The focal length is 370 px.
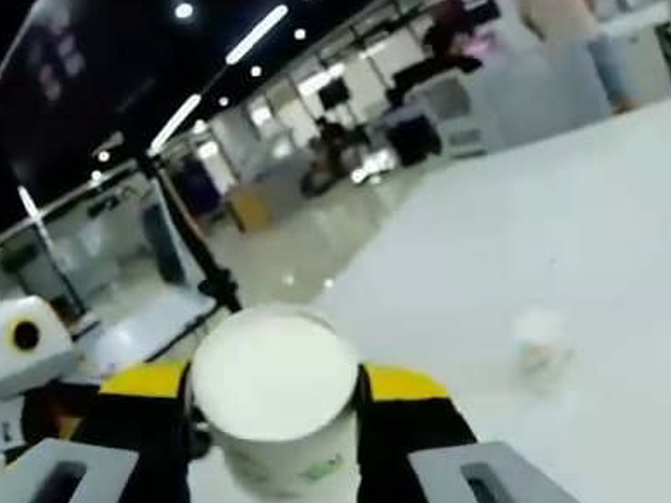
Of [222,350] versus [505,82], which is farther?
[505,82]

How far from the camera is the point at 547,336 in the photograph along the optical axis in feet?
0.98

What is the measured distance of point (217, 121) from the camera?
15.823 feet

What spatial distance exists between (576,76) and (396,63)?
452.6 cm

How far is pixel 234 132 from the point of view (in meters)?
4.90

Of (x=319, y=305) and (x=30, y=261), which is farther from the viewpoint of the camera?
(x=30, y=261)

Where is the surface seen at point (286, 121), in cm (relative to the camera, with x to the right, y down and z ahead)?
(-67.2, -183.9, 495.8)

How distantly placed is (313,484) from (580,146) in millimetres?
953

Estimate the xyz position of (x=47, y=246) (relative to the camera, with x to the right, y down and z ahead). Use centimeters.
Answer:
(-407.1, 5.8, 408.6)

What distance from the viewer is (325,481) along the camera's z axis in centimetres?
13.0

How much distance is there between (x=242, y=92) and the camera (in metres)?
4.82

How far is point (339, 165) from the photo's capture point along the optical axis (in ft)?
16.87

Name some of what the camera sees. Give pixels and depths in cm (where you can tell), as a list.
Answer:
- table (668, 284)
- small cup (542, 343): 29.8 cm
- held cup (275, 400): 10.2 cm

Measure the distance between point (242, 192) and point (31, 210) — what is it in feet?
10.47

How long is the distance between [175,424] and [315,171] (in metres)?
5.18

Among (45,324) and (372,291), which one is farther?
(372,291)

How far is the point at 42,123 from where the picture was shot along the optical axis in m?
0.54

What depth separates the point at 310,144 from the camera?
5.06 meters
